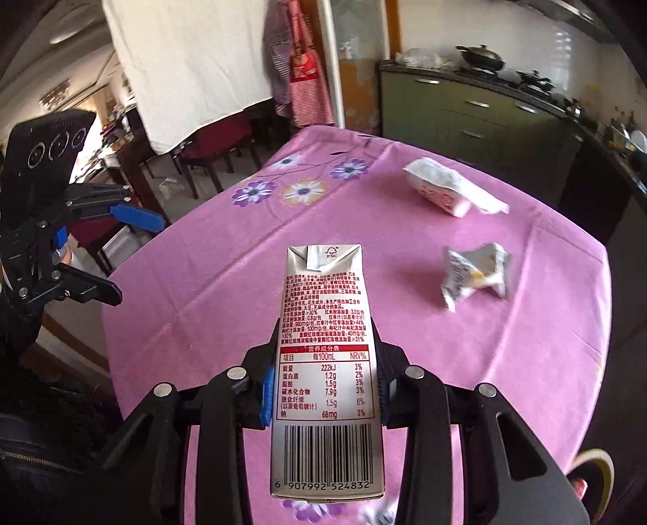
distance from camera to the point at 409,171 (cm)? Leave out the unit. 28.1
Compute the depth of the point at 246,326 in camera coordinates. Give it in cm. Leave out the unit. 21.5
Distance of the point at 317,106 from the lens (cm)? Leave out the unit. 107.6
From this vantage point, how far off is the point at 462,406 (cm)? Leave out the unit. 6.2
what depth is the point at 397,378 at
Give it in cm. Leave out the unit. 7.4
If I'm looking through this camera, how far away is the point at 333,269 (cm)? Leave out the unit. 10.2
